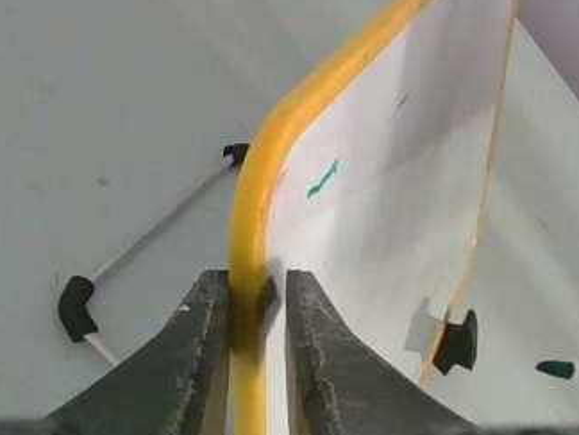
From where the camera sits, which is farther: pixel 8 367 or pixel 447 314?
pixel 447 314

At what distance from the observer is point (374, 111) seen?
188 mm

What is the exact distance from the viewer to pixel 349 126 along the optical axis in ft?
0.57

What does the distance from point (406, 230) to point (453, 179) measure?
0.06 m

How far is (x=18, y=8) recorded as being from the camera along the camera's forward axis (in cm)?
36.3

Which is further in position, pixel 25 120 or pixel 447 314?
pixel 447 314

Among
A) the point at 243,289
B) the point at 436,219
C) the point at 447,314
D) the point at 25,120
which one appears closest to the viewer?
the point at 243,289

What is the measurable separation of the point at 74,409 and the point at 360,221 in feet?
0.42

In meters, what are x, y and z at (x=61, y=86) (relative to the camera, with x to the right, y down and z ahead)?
(-0.107, -0.061, 0.355)

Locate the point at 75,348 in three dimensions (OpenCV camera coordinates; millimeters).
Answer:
(-81, 49, 292)

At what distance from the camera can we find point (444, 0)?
227 millimetres

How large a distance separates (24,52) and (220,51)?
0.420 ft

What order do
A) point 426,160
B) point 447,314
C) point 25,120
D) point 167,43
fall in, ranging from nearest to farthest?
1. point 426,160
2. point 25,120
3. point 447,314
4. point 167,43

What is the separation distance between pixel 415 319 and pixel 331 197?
0.467ft

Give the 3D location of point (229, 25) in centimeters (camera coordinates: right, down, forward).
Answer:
(-3.7, -11.7, 46.5)

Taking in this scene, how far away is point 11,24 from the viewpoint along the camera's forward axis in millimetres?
356

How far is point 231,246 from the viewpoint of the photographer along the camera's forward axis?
0.461ft

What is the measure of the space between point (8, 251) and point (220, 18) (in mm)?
226

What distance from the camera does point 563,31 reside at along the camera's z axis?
2.651ft

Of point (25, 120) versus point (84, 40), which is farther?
point (84, 40)

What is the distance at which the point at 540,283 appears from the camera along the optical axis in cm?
53.9

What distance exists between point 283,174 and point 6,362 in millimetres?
174

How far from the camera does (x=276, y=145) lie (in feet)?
0.46
